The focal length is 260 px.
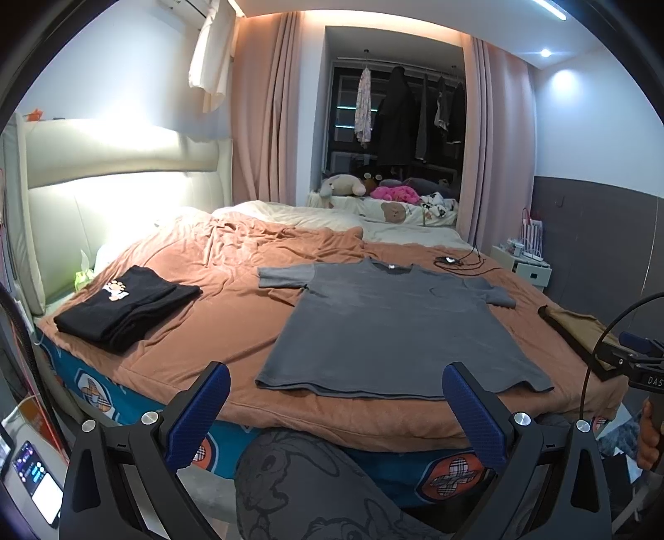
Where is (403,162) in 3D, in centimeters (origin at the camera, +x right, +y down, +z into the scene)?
(61.9, -111.4, 201.0)

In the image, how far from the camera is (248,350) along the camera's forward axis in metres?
0.42

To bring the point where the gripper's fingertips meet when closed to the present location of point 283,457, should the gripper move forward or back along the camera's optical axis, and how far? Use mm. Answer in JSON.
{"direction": "forward", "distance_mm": 113}

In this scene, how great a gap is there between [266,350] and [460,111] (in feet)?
8.07

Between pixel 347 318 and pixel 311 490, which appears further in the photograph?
pixel 347 318

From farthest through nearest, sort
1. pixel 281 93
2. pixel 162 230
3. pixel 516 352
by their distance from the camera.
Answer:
pixel 281 93, pixel 162 230, pixel 516 352

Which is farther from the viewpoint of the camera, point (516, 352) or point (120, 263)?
point (120, 263)

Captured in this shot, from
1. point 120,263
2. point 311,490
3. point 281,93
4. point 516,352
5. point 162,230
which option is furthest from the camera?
point 281,93

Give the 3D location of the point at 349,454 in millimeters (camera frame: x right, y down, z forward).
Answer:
(22, 236, 309)

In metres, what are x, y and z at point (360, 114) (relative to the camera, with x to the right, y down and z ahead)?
(0.240, -1.540, 1.870)

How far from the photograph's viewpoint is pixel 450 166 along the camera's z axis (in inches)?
97.22

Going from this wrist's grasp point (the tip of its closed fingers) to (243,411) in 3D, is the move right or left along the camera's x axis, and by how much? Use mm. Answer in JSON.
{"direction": "left", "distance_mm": 121}

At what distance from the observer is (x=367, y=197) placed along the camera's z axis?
2028 mm

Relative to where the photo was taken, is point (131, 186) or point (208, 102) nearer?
point (131, 186)

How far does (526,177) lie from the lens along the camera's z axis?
5.082 feet

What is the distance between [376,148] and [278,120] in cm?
104.1

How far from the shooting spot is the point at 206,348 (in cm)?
41.3

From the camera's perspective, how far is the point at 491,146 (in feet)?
4.83

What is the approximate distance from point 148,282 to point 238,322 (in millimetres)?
326

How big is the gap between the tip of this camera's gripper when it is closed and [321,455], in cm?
20.3

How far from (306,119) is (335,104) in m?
1.19

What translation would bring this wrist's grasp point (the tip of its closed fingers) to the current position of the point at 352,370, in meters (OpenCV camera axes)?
(0.030, 0.095, 0.262)

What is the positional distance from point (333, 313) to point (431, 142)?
7.301 feet

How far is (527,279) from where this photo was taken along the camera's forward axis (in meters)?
1.46

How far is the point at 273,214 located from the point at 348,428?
4.385 feet

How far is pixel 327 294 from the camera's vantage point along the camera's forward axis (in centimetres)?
66.0

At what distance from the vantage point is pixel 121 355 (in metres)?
0.34
